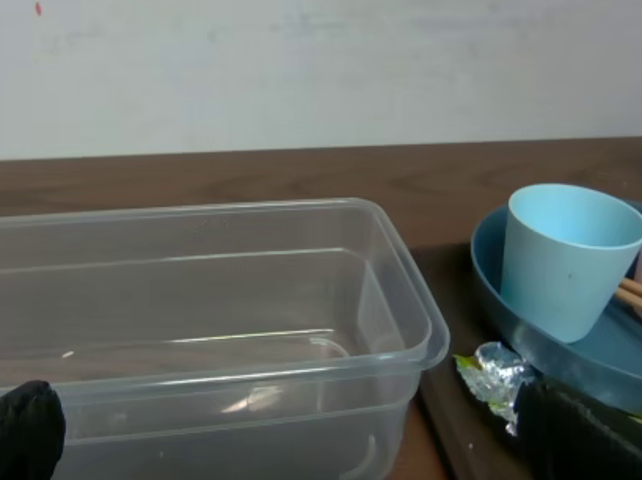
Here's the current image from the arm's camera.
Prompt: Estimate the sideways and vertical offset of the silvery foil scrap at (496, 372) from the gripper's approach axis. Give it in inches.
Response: right 4.7 inches; down 5.1 inches

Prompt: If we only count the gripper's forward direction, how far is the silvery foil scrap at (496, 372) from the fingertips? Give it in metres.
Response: about 0.153 metres

